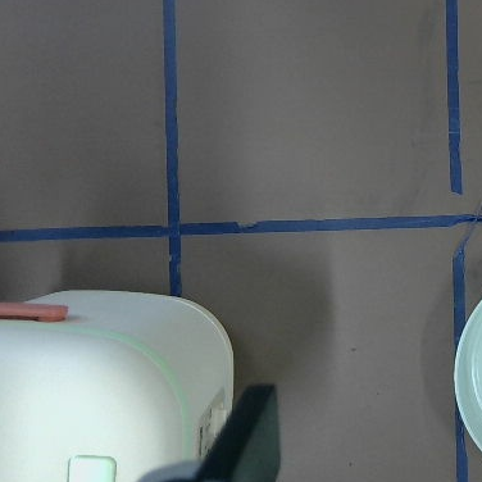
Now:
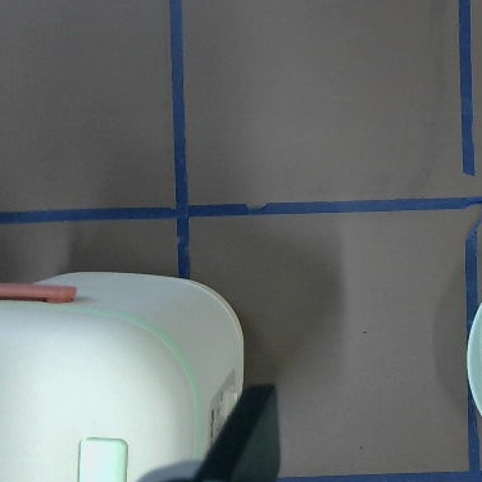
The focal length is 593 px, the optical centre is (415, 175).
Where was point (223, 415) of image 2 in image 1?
[213, 431]
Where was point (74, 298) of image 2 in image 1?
[66, 317]
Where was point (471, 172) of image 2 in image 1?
[458, 190]
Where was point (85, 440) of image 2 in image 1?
[74, 458]
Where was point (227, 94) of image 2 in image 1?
[219, 114]
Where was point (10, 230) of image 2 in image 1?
[3, 248]
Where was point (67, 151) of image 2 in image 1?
[60, 170]
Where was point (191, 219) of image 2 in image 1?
[183, 238]
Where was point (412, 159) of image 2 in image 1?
[400, 178]
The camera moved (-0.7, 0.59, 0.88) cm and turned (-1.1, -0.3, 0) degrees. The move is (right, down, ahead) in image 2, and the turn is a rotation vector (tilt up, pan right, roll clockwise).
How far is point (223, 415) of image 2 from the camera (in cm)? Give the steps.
In image 1: (213, 431)
Lens distortion: small
Without the rotation = (213, 431) rotated by (1.1, 0.3, 0) degrees = (218, 417)
Parallax in x = 218 - 223 = -5 px, too small to triangulate
Depth ≈ 41.5 cm
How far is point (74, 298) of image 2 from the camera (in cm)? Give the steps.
In image 1: (66, 317)
Lens distortion: small
Without the rotation = (66, 317) rotated by (1.1, 0.3, 0) degrees = (72, 305)
Parallax in y = 305 - 298 = 7 px, too small to triangulate
Depth ≈ 38.0 cm
